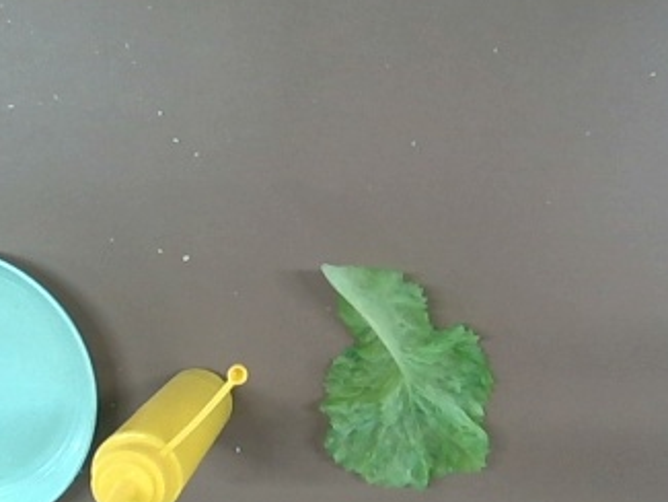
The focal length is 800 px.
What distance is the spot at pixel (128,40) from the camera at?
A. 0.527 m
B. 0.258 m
A. 0.527 m
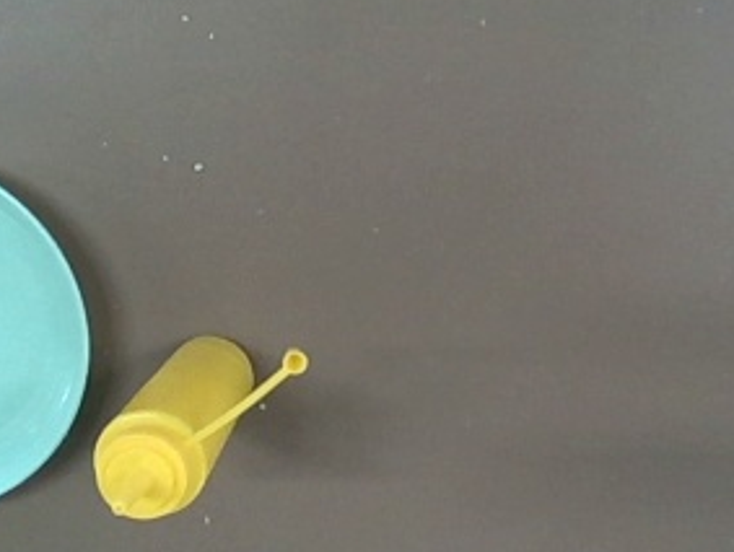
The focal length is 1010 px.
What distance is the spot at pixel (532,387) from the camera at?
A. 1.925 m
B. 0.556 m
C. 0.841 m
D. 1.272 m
B. 0.556 m
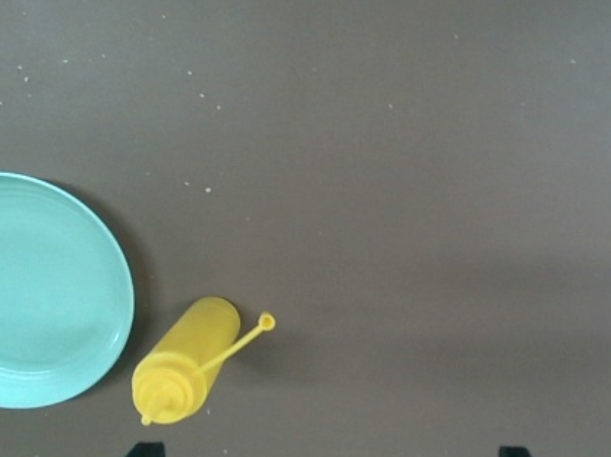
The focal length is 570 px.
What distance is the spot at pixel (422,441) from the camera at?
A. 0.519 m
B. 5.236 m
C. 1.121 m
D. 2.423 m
A. 0.519 m
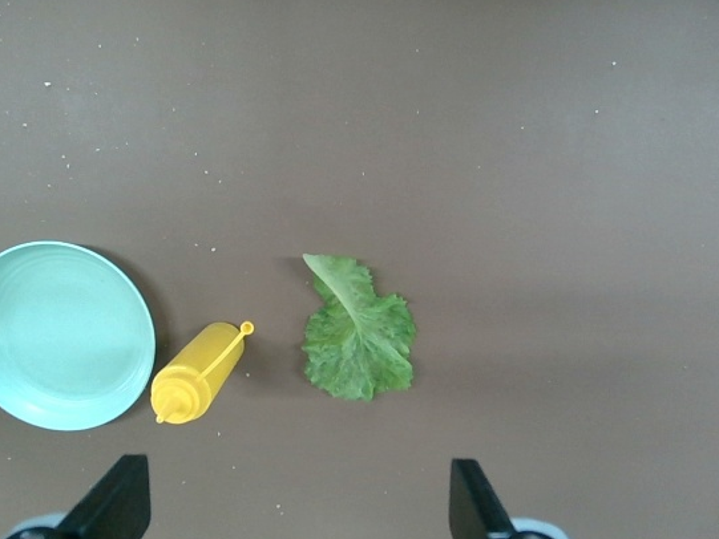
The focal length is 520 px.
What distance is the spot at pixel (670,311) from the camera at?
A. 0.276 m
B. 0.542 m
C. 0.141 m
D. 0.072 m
B. 0.542 m
